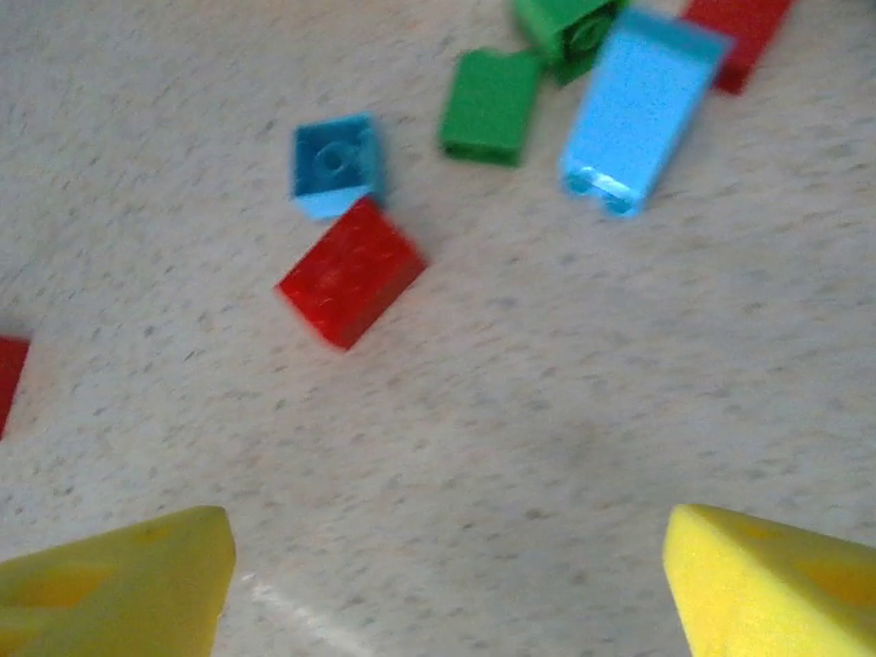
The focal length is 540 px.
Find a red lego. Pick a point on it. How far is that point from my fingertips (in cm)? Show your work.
Where the fingertips would meet: pixel (447, 533), depth ~ 9.3 cm
Red lego: pixel (363, 263), depth ~ 19.0 cm
Ahead = object depth - fingertip depth = 19.0 - 9.3 = 9.7 cm
Right of the fingertips ~ -2.8 cm
Down from the fingertips ~ -6.0 cm
Distance = sqrt(ahead**2 + right**2 + down**2) = sqrt(9.7**2 + (-2.8)**2 + (-6.0)**2) = 11.7 cm
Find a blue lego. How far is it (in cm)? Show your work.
Location: (659, 65)
Opposite edges: (590, 85), (682, 133)
Size in the image = sqrt((682 - 590)**2 + (133 - 85)**2) = 104 px
True size ~ 3.2 cm
Distance = focal length * true size / size in the image = 540 * 3.2 / 104 = 16.6 cm
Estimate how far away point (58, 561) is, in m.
0.071
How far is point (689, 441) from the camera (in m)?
0.174
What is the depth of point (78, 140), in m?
0.264
